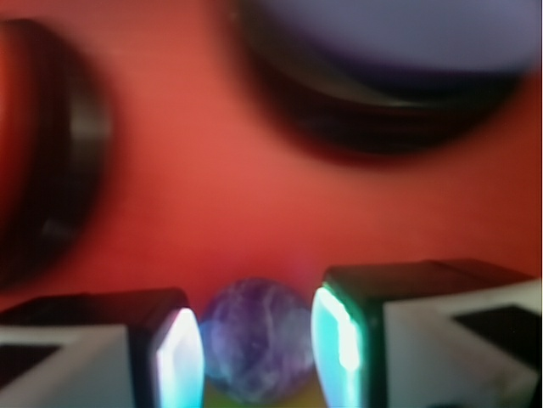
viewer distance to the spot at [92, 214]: 8.2 cm
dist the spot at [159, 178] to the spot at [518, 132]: 10.1 cm
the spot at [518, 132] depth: 7.0 cm
